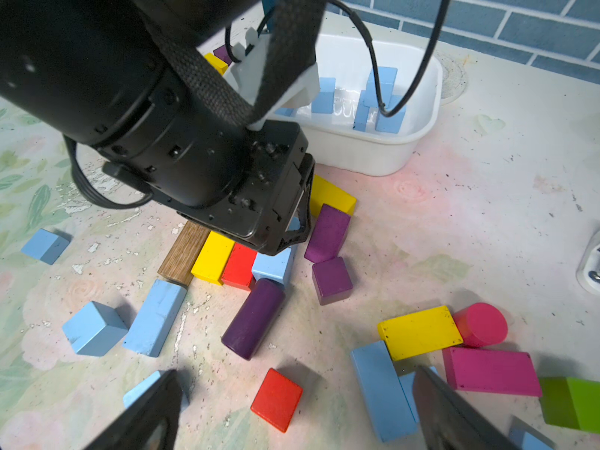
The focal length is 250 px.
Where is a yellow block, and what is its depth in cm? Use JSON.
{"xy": [423, 332], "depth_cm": 21.0}
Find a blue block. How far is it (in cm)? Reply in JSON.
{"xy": [148, 333], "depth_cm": 22.3}
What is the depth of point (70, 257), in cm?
27.9
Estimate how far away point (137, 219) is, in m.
0.297
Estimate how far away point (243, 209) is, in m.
0.139
